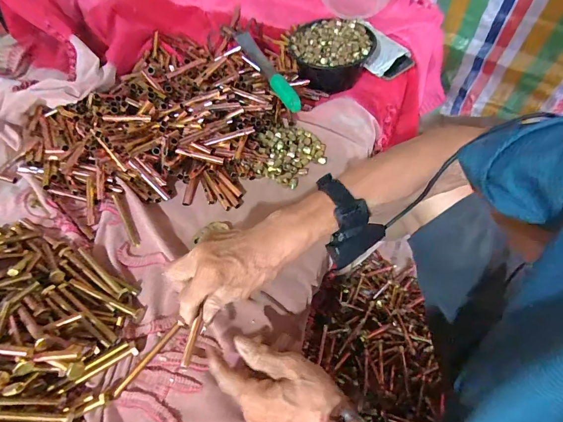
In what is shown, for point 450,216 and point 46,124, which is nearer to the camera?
point 450,216

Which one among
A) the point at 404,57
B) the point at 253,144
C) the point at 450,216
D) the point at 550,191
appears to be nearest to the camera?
the point at 550,191

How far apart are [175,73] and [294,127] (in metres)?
0.233

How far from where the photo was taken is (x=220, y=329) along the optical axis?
40.7 cm

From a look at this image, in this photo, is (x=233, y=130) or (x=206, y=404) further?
(x=233, y=130)

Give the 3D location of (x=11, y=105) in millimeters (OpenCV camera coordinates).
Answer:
(-477, -187, 579)

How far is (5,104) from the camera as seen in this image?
1.896 feet

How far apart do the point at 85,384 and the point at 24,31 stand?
876 mm

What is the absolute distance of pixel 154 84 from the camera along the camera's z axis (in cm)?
58.0

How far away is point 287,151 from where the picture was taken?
56.3cm

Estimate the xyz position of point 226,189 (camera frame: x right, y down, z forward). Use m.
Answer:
(-0.089, -0.035, 0.530)

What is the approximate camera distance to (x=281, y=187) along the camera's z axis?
0.540 metres

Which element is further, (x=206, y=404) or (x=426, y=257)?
(x=426, y=257)

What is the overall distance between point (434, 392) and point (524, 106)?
2.465ft

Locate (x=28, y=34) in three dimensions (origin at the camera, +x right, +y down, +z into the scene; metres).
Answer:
(-0.625, -0.436, 0.809)

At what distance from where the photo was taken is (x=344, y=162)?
0.562 metres

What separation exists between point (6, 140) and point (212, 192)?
0.390m

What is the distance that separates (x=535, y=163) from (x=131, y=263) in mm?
483

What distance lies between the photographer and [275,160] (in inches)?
21.97

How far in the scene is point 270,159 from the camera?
55.4 centimetres

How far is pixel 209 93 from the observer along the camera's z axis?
56.6 centimetres

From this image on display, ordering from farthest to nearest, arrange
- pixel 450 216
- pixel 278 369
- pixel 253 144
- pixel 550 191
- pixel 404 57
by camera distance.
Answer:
1. pixel 404 57
2. pixel 253 144
3. pixel 450 216
4. pixel 278 369
5. pixel 550 191

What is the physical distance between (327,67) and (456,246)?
38.1 centimetres
